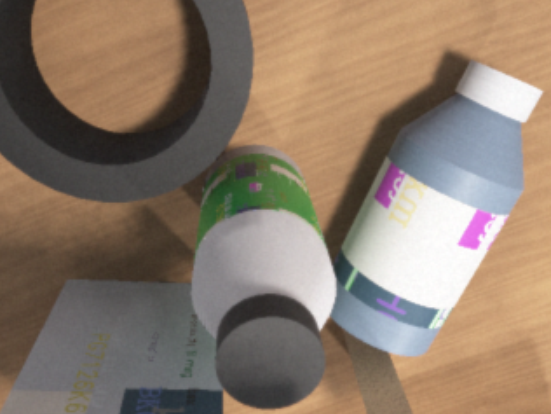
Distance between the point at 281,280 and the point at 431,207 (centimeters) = 8.9
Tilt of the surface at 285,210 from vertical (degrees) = 0
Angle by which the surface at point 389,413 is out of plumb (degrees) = 0
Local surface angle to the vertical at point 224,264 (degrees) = 22
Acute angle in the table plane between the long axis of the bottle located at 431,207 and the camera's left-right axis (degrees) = 67
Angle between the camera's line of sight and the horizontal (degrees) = 69
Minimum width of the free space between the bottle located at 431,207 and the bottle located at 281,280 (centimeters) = 1.7
